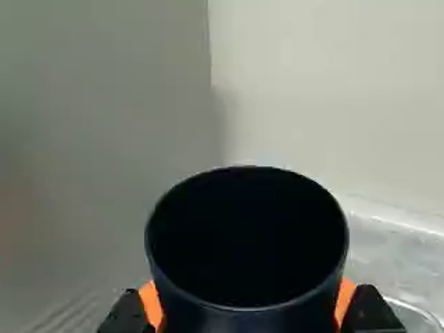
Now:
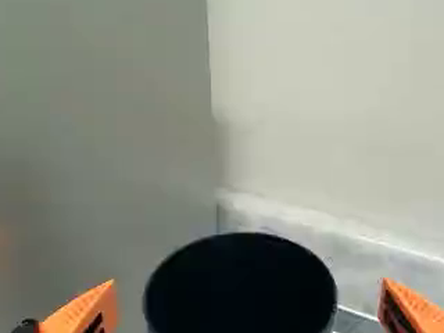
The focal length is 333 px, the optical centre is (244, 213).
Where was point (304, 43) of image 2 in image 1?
[306, 12]
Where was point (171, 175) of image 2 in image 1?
[170, 147]
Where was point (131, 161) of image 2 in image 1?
[128, 130]
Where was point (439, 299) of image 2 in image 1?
[438, 274]
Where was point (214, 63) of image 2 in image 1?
[213, 35]
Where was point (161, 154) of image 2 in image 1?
[160, 125]
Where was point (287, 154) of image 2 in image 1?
[288, 129]
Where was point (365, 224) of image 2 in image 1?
[366, 199]
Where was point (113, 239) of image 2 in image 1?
[111, 210]
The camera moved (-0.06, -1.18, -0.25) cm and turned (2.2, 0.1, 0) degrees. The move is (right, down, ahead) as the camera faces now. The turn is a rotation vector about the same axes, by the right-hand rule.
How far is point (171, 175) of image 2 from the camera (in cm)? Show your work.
In image 1: (170, 147)
Lens distortion: small
With the camera's turn undone = (170, 147) rotated by (-2.2, -0.1, 0) degrees = (170, 160)
Parallax in y = 160 - 175 = -15 px
Pixels from centre = 160 - 213 = -53 px
Depth = (focal length * move down - pixels from centre * move ahead) / parallax = (333 * (-1.18) - (-53) * (-0.25)) / (-15) = (-392.94 - 13.25) / (-15) = -406.19 / (-15) = 27.1 cm
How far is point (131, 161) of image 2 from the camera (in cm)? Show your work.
In image 1: (128, 130)
Lens distortion: small
With the camera's turn undone = (128, 130) rotated by (-2.2, -0.1, 0) degrees = (128, 143)
Parallax in y = 143 - 161 = -18 px
Pixels from centre = 143 - 213 = -70 px
Depth = (focal length * move down - pixels from centre * move ahead) / parallax = (333 * (-1.18) - (-70) * (-0.25)) / (-18) = (-392.94 - 17.5) / (-18) = -410.44 / (-18) = 22.8 cm
